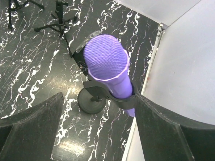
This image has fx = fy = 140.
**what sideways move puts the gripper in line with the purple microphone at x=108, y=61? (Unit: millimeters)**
11 millimeters to the right

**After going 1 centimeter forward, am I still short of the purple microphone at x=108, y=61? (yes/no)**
yes

